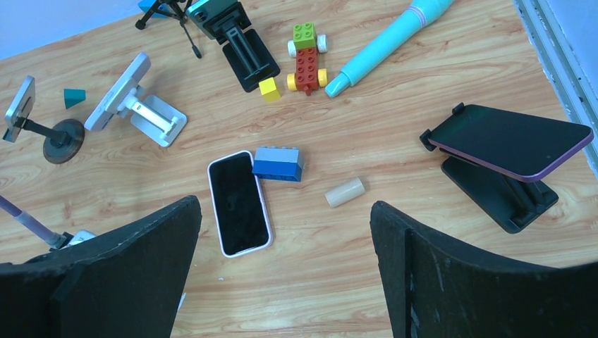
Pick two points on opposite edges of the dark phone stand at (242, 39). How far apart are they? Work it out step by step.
Physical size ≈ 6.8 cm
Opposite edges: (223, 52), (256, 32)
Apparent size = √((256 - 223)² + (52 - 32)²) = 39 px
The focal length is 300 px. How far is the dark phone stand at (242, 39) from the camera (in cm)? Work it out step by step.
Distance = focal length × physical size / apparent size = 300 × 6.8 / 39 = 52.3 cm
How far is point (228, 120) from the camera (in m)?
0.504
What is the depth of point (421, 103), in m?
0.428
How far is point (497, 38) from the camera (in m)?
0.428
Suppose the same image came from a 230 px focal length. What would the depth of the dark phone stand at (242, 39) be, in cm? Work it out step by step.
Distance = focal length × physical size / apparent size = 230 × 6.8 / 39 = 40.1 cm
